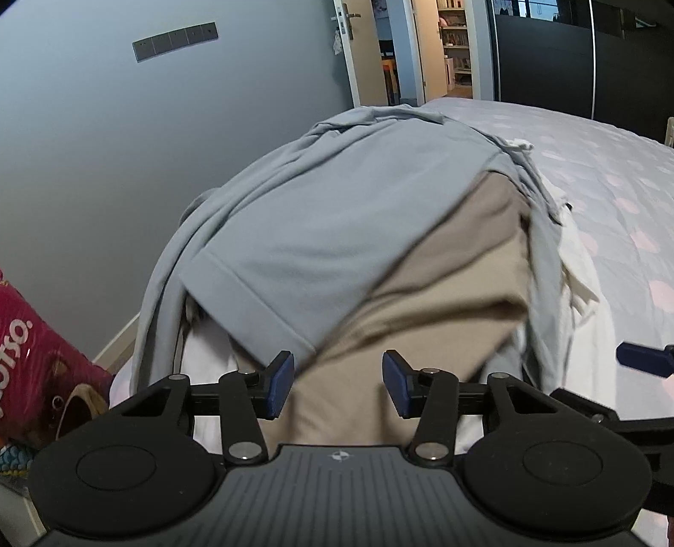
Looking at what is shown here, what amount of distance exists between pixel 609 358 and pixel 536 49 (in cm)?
237.2

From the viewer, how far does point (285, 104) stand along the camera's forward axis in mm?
1419

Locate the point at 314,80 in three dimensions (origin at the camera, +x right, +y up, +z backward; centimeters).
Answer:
(-12.3, 106.3, -152.1)

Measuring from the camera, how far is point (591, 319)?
29.2 centimetres

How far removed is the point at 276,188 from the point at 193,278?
94mm

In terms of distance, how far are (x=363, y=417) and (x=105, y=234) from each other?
3.682ft

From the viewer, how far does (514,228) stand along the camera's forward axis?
24.9 cm

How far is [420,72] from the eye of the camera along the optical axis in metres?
2.749

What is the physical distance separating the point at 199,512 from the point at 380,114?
1.245 ft

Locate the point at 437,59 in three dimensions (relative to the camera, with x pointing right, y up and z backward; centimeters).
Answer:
(109.0, 237.9, -283.0)

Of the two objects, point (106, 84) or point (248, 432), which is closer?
point (248, 432)

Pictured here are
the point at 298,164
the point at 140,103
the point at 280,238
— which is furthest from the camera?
the point at 140,103

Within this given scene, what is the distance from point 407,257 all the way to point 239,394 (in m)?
0.148

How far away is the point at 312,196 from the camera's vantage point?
228 millimetres

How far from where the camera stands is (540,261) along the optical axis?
0.860ft

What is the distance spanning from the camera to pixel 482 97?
1.965 m

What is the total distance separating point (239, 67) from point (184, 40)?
0.980 feet

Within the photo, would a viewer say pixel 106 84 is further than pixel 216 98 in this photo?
No

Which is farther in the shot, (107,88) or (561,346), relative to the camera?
(107,88)

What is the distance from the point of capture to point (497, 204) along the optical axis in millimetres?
247

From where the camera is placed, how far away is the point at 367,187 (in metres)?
0.240

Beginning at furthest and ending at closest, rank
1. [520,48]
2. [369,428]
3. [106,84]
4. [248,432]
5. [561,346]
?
[520,48], [106,84], [561,346], [369,428], [248,432]

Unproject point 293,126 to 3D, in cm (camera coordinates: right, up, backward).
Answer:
(-22.8, 76.7, -153.2)
